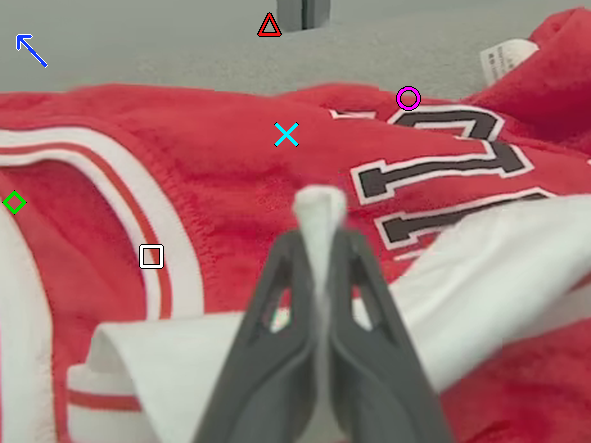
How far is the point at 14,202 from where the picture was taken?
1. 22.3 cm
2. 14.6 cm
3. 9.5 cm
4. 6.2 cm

1. 22.3 cm

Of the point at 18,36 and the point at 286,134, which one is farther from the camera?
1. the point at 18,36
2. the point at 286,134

1. the point at 18,36

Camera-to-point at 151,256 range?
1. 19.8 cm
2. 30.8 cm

1. 19.8 cm

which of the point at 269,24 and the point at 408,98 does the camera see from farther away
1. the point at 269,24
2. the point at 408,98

1. the point at 269,24

